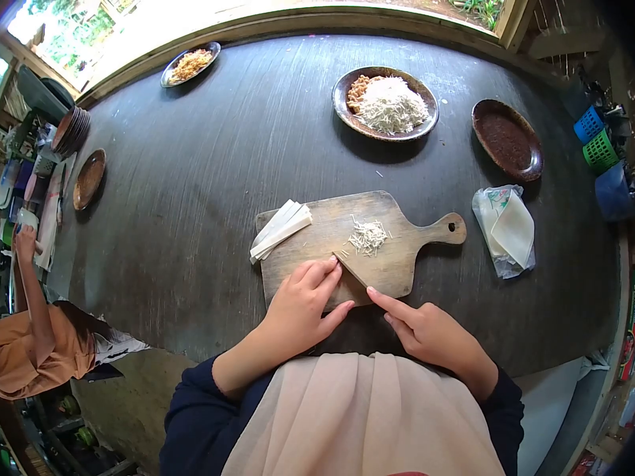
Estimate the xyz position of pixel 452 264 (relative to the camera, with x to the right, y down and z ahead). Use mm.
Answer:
(211, 39, 338)

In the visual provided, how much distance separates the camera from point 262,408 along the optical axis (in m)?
0.20

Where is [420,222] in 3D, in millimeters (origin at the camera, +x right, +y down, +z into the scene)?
(158, -24, 353)

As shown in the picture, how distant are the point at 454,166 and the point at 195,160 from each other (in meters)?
0.48

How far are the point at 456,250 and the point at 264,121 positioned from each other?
40.4 cm

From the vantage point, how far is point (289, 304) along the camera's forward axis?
0.27 meters

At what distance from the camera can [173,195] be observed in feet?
1.33

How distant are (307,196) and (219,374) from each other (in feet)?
0.96

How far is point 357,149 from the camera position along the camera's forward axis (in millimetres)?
386

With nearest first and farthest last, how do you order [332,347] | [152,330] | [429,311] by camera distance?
[429,311]
[332,347]
[152,330]

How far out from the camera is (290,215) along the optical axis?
354 mm

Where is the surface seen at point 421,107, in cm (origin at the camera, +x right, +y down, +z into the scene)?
(18.9, -23.5, 36.4)

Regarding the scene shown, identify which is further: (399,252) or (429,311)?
(399,252)

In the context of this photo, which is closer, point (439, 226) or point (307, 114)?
point (439, 226)

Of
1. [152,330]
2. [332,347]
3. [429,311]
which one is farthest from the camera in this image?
[152,330]

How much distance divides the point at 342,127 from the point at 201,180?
27.3 cm

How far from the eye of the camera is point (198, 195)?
399 mm

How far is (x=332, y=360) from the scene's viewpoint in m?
0.26

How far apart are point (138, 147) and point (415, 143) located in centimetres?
62.0

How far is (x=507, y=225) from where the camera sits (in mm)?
317

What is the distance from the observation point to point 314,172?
388mm

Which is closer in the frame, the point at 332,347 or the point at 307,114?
the point at 332,347

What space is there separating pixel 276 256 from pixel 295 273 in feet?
0.19
